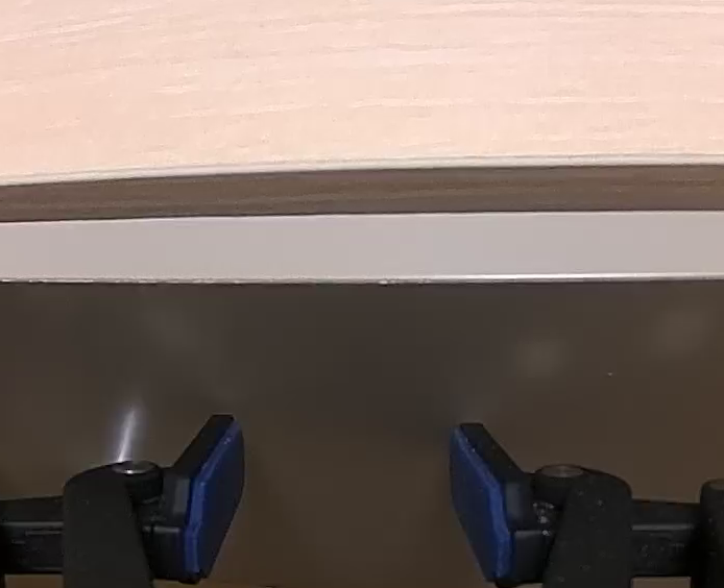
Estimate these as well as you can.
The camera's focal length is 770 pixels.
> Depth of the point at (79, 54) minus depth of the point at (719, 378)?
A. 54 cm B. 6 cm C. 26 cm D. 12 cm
B.
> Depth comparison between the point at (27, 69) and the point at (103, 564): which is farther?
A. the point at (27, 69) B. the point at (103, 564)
A.
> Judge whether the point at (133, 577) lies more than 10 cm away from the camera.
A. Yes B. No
B.
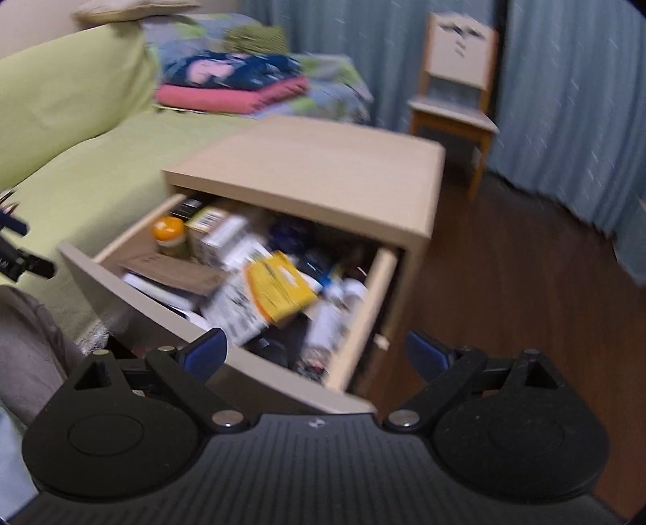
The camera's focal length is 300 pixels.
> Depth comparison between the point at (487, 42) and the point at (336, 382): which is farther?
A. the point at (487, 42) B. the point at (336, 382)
A.
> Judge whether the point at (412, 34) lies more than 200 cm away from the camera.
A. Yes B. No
B.
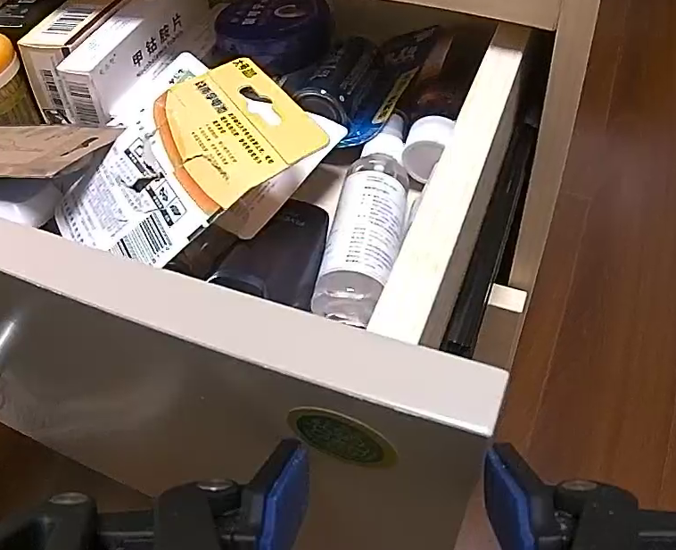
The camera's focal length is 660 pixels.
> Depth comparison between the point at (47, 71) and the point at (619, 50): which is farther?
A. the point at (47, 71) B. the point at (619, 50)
B.
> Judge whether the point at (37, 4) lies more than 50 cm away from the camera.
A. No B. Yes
A.
